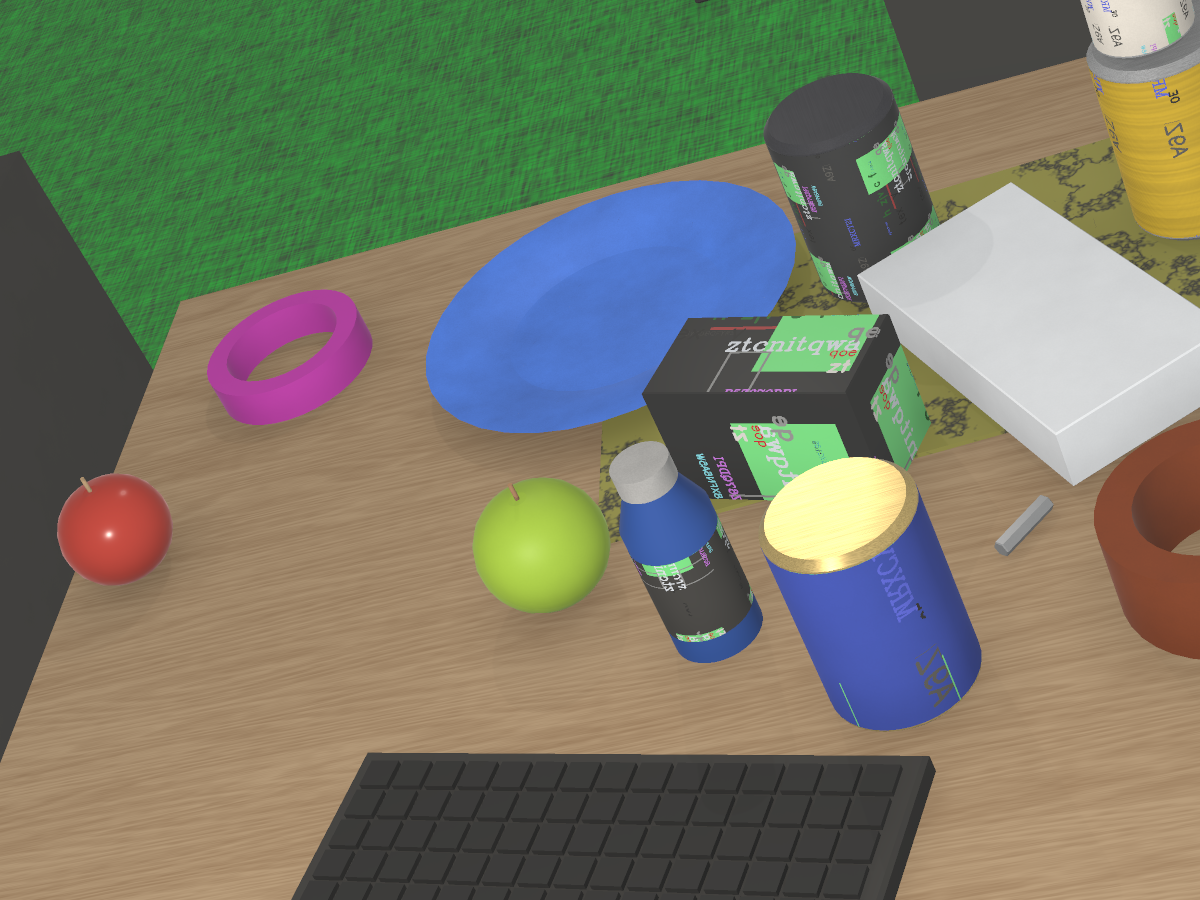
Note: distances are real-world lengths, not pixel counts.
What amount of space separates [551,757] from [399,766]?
0.276 ft

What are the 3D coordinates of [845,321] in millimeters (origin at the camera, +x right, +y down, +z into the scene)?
(124, -65, 1275)

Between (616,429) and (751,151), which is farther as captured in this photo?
(751,151)

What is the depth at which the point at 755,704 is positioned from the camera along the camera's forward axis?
120.0cm

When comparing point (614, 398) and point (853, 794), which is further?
point (614, 398)

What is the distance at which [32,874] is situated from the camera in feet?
4.287

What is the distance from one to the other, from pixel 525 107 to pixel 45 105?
0.970 metres

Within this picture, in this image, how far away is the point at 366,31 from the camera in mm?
3665

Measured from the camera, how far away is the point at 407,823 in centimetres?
120.2

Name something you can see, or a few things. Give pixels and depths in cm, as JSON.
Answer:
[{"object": "bottle", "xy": [683, 556], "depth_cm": 119.4}]

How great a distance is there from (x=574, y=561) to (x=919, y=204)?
0.959 ft

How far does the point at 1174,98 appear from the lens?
128.6 centimetres

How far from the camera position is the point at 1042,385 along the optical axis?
48.90 inches

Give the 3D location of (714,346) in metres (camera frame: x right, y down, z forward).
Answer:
(0.059, -0.054, 1.301)

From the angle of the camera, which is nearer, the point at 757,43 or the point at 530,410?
the point at 530,410

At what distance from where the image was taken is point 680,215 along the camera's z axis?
153.8cm

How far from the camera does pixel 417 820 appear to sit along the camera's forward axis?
1206 mm

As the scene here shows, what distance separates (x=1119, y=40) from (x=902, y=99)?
169.4 cm
